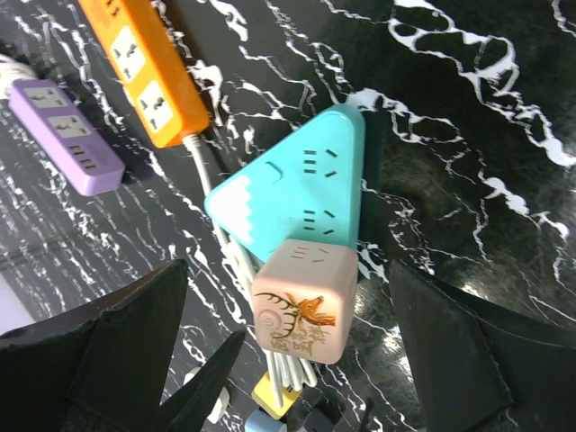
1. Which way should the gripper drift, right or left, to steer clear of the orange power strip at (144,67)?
right
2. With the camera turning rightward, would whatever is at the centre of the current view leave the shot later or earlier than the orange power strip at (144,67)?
later
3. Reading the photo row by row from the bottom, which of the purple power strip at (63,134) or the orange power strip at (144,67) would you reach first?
the purple power strip
